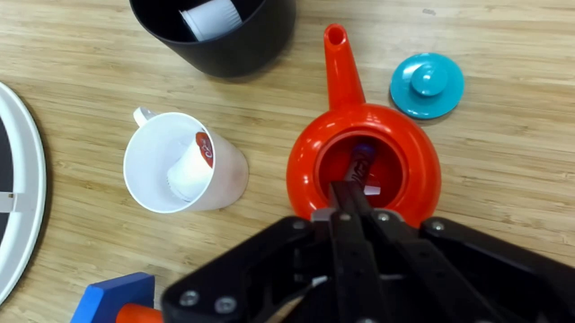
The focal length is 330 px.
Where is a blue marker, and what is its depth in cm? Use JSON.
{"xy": [359, 163], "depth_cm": 21.9}
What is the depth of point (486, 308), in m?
0.074
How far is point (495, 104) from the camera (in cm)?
26.7
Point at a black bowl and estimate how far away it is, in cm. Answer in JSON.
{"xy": [255, 49], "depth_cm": 26.8}
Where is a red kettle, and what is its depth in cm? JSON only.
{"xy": [422, 156], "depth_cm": 19.8}
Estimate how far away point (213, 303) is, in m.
0.085
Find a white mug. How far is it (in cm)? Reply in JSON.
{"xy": [135, 171], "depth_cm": 24.6}
